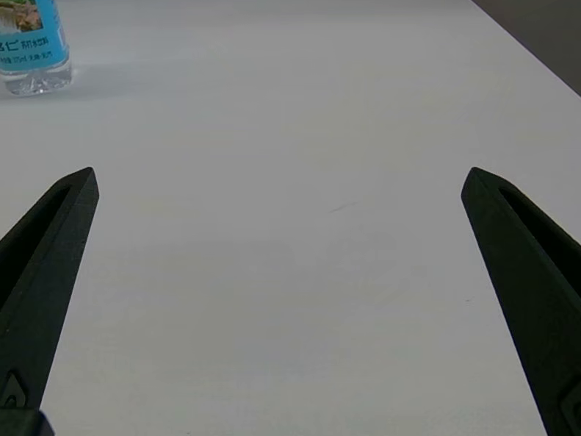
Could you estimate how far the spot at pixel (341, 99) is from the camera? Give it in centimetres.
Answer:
The camera is 35.7 centimetres from the spot at pixel (341, 99).
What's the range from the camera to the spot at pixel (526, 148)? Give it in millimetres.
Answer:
317 millimetres, roughly.
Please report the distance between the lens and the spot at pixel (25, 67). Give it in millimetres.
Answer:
Depth: 344 millimetres.
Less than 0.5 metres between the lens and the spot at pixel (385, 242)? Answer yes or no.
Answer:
Yes
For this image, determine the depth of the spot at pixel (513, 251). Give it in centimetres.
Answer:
It's about 10.5 centimetres away.
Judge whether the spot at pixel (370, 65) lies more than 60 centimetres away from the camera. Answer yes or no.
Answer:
No
